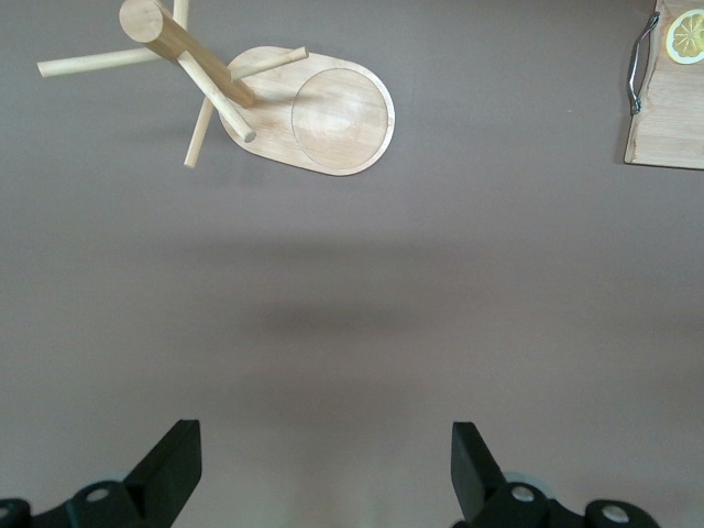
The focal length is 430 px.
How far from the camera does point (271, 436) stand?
63.8 centimetres

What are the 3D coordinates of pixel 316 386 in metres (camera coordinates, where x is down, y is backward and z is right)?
(0.172, -0.622, -0.057)

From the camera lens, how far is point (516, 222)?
0.577m

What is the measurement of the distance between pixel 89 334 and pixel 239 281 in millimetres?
225

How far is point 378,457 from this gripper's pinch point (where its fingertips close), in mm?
542

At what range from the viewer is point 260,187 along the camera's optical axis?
21.75 inches

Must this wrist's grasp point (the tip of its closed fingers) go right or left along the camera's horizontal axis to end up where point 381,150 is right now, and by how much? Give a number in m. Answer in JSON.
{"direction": "right", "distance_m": 0.043}

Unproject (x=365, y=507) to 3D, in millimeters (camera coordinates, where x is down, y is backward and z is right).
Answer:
(381, -675, 16)

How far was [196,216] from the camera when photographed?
0.558 metres

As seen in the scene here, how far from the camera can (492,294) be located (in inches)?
23.61

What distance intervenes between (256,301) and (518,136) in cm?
41.2

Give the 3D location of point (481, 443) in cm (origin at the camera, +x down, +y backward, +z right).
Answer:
(5.5, -13.2, 3.9)

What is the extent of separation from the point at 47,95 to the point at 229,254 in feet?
0.946

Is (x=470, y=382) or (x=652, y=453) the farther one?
(x=652, y=453)

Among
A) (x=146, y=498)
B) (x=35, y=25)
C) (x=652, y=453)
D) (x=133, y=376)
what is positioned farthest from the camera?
(x=652, y=453)

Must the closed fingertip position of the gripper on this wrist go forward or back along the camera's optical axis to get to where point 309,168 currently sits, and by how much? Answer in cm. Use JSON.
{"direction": "forward", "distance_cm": 38.1}

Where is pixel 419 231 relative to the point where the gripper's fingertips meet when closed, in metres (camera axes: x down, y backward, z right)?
(-0.112, -0.410, 0.097)

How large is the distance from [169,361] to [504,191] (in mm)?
519

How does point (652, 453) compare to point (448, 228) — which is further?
point (652, 453)

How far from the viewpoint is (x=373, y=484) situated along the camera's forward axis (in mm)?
665

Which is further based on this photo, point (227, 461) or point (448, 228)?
point (227, 461)

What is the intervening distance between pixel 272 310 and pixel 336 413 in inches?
7.22

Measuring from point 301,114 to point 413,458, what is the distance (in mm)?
524

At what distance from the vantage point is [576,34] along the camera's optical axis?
0.524 meters

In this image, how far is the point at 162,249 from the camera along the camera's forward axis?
566 mm

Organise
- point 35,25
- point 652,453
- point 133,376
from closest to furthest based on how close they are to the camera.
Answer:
point 35,25
point 133,376
point 652,453

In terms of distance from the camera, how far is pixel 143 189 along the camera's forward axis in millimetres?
547
